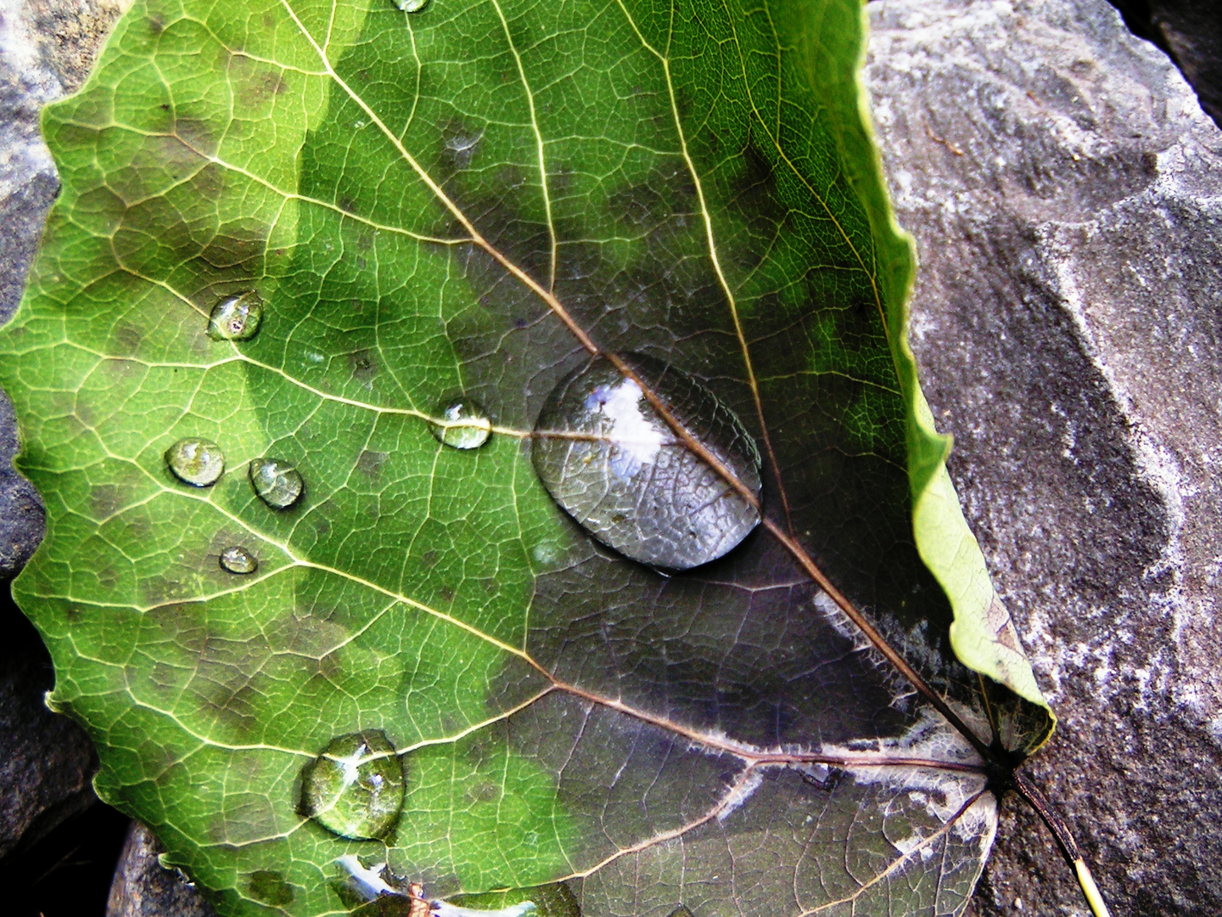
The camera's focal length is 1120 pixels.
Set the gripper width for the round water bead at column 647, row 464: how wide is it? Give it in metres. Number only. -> 0.009
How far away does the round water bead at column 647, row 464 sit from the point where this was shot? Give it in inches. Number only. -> 2.1
